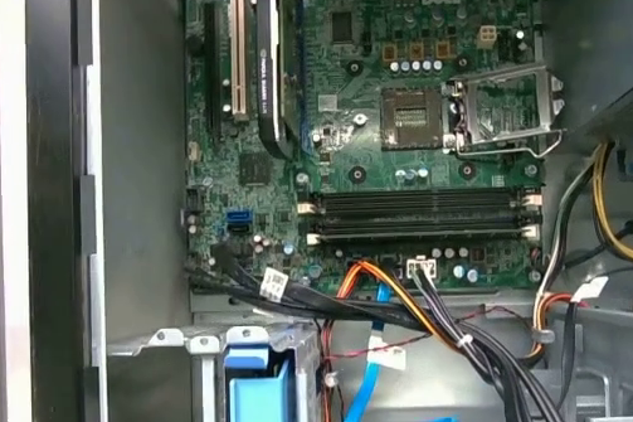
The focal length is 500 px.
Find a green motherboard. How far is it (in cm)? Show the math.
Pixel: (330, 161)
Edges: (188, 127), (526, 127)
Span in the image = 526 - 188 = 338 px
Physical span ≈ 23.4 cm
Depth = focal length * physical span / span in the image = 500 * 23.4 / 338 = 34.6 cm
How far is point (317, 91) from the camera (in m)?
0.35
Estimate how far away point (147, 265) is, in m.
0.28
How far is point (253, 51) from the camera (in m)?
0.34
